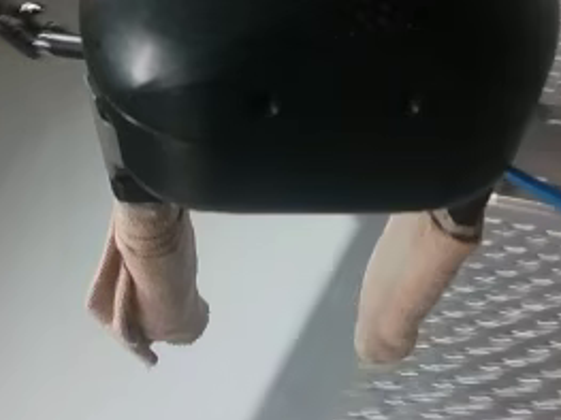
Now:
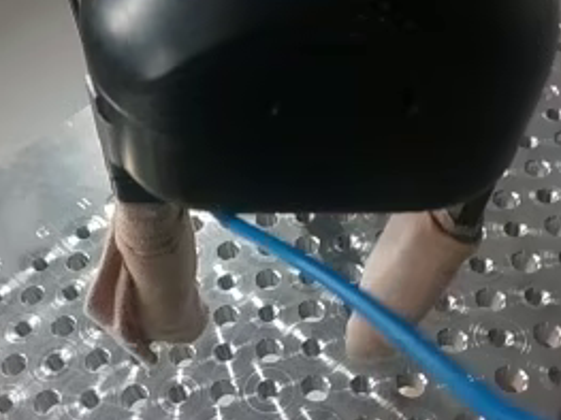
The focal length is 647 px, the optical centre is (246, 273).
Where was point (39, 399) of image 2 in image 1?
out of view
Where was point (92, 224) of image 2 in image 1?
out of view
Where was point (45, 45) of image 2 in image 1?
out of view
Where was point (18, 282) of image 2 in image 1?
out of view
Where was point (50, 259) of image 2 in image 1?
out of view
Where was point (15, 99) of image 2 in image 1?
out of view
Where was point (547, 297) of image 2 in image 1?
out of view
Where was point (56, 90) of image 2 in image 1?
out of view
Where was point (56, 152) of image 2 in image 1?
out of view
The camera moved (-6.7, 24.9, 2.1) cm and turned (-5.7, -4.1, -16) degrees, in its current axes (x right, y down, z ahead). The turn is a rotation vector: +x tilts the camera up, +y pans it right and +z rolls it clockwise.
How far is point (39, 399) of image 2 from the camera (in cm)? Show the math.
Match in image 1: out of view, so can't triangulate
Estimated depth ≈ 20.7 cm
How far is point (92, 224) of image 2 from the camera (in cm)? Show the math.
Match in image 1: out of view, so can't triangulate
Estimated depth ≈ 25.0 cm
